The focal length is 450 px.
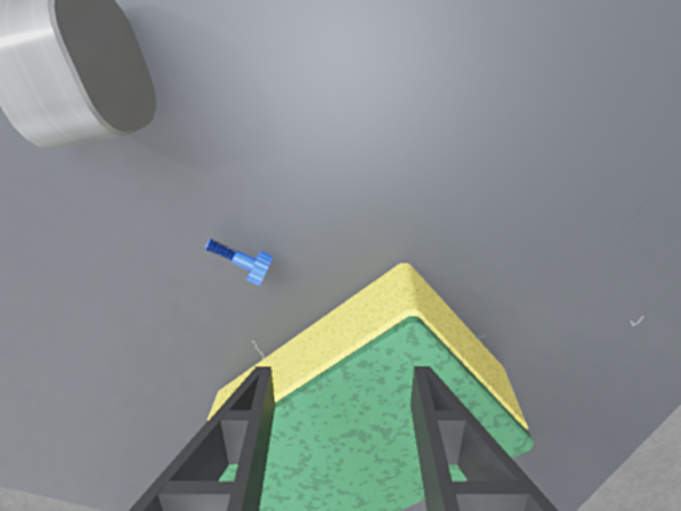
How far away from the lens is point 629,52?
0.132 m

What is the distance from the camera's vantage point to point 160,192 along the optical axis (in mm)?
160

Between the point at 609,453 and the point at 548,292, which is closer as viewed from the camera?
the point at 548,292

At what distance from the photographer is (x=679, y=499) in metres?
1.375

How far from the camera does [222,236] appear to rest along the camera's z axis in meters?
0.167

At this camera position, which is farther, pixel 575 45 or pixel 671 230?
pixel 671 230

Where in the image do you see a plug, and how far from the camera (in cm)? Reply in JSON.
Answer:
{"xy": [72, 72], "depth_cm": 10.5}

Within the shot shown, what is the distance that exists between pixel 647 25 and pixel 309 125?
103mm

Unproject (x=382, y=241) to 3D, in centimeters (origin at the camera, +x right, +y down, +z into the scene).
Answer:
(1.5, -0.5, 16.5)

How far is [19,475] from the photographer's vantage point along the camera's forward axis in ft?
0.789

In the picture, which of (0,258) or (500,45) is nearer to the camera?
(500,45)

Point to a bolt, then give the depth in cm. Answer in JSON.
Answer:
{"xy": [242, 260], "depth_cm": 16.2}

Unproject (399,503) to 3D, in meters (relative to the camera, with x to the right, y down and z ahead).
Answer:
(0.023, 0.096, 0.173)

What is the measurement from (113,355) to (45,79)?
0.423 ft

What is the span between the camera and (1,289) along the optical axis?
0.183 metres

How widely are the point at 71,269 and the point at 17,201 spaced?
0.031m

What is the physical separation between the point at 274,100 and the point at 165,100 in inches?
1.40

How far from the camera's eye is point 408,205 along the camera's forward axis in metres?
0.158

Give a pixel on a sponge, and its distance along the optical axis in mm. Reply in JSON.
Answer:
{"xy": [367, 397], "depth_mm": 148}

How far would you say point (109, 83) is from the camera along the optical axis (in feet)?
0.387
